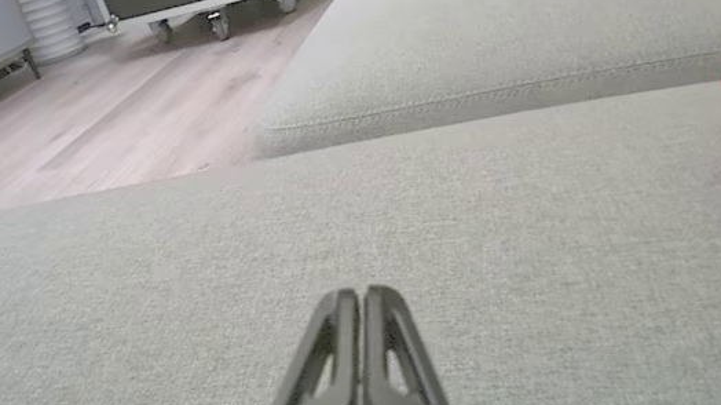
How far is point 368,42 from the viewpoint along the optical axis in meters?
0.731

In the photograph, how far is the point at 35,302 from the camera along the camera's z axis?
0.342 meters

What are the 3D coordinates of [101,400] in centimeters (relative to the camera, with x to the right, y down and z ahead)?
(-10.1, 7.7, 25.8)

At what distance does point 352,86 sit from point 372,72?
0.025 m

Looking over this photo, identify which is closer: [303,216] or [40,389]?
[40,389]

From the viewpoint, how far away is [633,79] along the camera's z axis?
581 mm

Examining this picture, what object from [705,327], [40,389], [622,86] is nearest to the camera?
[705,327]

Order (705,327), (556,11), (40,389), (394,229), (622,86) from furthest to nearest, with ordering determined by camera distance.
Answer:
(556,11) → (622,86) → (394,229) → (40,389) → (705,327)

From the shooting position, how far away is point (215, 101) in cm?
203.0

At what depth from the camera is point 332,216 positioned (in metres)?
0.347

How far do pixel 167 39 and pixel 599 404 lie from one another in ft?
9.875

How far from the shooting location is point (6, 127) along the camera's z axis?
2386 millimetres

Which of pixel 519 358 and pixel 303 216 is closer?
pixel 519 358

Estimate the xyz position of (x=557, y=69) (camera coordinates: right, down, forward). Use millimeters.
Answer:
(170, -114, 597)

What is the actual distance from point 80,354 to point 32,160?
1890mm

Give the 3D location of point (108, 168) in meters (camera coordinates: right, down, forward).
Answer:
(-0.647, -0.085, 1.739)

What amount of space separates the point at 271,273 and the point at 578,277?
0.134m

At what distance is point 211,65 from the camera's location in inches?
95.41

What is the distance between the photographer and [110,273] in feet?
1.143

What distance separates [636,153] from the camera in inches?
13.33

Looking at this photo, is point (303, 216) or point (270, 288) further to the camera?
point (303, 216)

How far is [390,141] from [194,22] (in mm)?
2855

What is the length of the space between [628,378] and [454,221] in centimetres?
12.0
